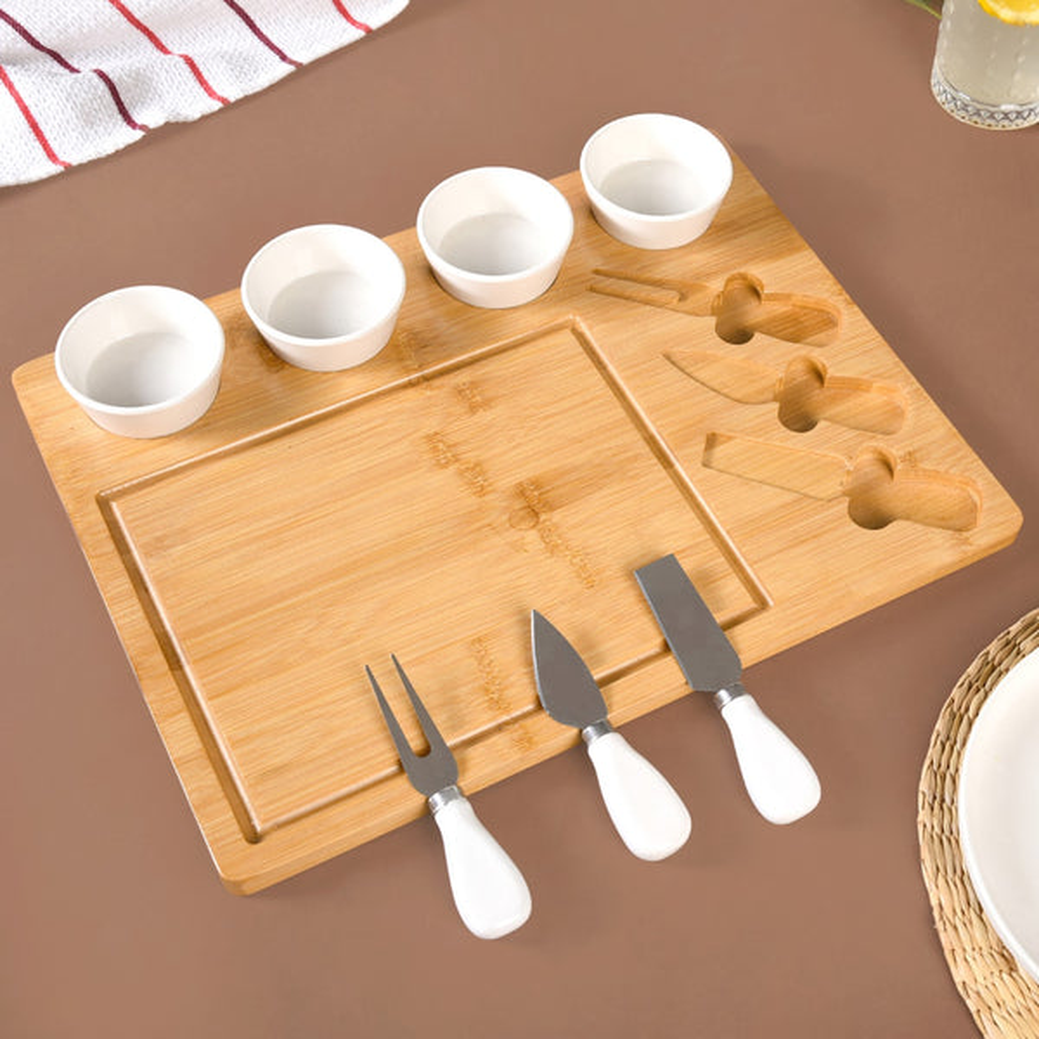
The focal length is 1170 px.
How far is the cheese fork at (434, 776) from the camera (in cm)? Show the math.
Opposite edges: (395, 657), (507, 936)
Actual size parallel to the image plane ≈ 15.4 cm
Size in the image = sqrt((507 - 395)^2 + (936 - 657)^2) = 301 px
Depth = focal length * actual size / size in the image = 1170 * 15.4 / 301 = 59.9 cm
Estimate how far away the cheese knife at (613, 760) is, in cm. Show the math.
Opposite edges: (529, 617), (682, 847)
Actual size parallel to the image plane ≈ 14.8 cm
Size in the image = sqrt((682 - 529)^2 + (847 - 617)^2) = 276 px
Depth = focal length * actual size / size in the image = 1170 * 14.8 / 276 = 62.7 cm
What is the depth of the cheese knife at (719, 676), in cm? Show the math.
Opposite edges: (660, 557), (803, 818)
Actual size parallel to the image plane ≈ 16.7 cm
Size in the image = sqrt((803 - 660)^2 + (818 - 557)^2) = 298 px
Depth = focal length * actual size / size in the image = 1170 * 16.7 / 298 = 65.6 cm
